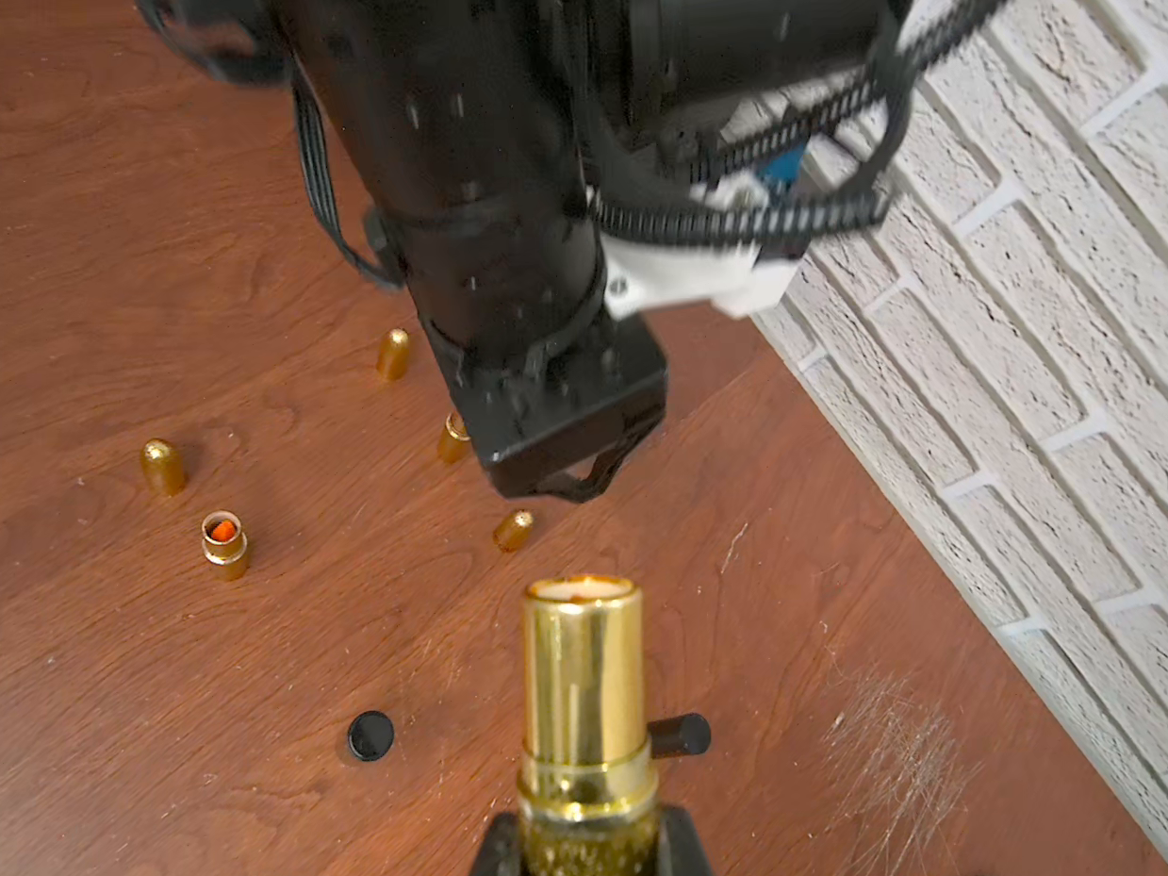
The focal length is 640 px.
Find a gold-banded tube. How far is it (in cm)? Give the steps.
Position in the image: (588, 770)
Edges: (523, 825), (658, 818)
Size in pixels = √((658 − 523)² + (825 − 818)²) = 135 px
True size ≈ 1.6 cm
Depth = focal length × true size / size in pixels = 640 × 1.6 / 135 = 7.6 cm
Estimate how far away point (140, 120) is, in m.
0.42
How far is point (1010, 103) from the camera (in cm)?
43.0
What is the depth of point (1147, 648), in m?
0.54
